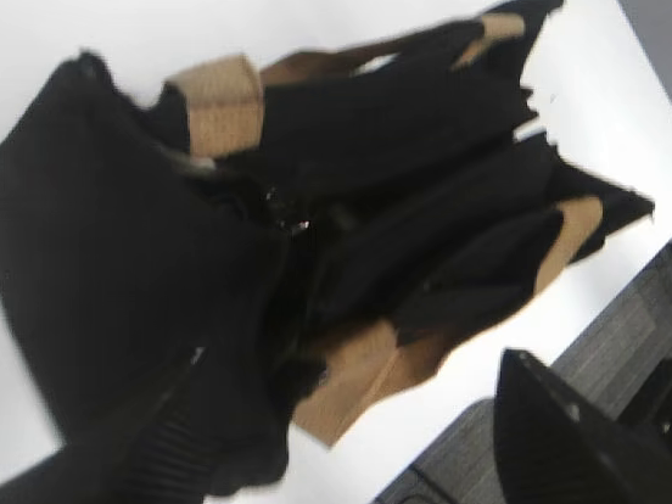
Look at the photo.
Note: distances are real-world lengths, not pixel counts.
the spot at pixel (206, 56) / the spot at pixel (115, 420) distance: 239 mm
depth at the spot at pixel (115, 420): 90 mm
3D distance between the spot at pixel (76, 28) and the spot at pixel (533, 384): 250 mm
